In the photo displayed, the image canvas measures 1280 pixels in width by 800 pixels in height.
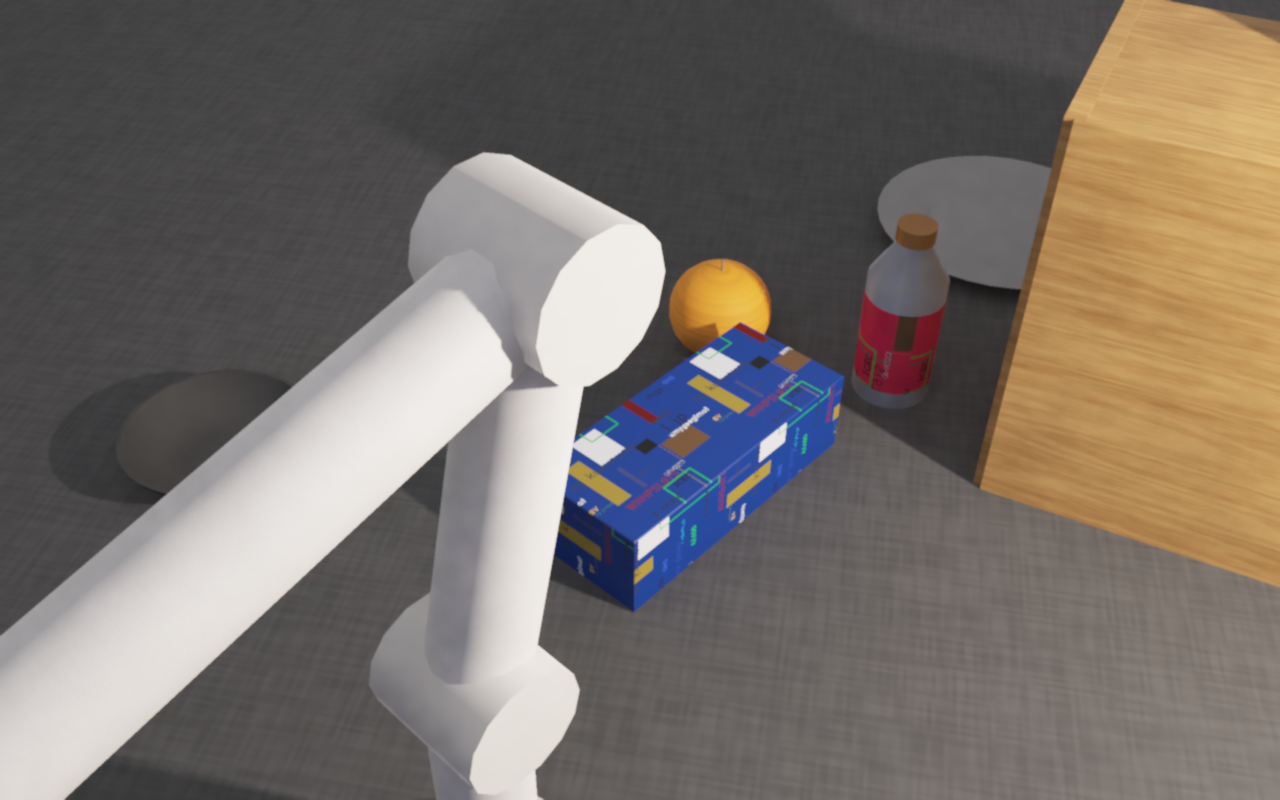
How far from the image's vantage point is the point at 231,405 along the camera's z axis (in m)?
1.001

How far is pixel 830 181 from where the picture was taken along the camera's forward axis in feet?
4.233

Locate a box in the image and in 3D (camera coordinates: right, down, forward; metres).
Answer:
[691, 460], at (0.035, 0.041, 0.876)

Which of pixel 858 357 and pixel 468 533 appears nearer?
pixel 468 533

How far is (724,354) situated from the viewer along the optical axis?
3.165 ft

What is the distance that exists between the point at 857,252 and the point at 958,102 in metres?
0.335

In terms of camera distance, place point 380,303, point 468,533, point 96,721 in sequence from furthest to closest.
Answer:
1. point 380,303
2. point 468,533
3. point 96,721

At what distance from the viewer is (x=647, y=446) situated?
34.88 inches

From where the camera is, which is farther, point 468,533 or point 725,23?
point 725,23

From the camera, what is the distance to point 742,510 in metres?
0.919

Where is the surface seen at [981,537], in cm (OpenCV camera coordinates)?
(24.5, 9.9, 91.8)

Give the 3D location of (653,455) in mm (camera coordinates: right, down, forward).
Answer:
(9, 38, 879)

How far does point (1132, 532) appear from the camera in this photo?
915 mm

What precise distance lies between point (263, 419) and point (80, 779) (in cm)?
12.4

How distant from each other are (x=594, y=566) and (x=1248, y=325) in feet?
1.449

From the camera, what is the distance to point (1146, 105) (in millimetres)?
774

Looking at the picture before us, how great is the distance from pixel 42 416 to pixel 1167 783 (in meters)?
0.851

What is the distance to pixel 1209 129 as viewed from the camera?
752 mm
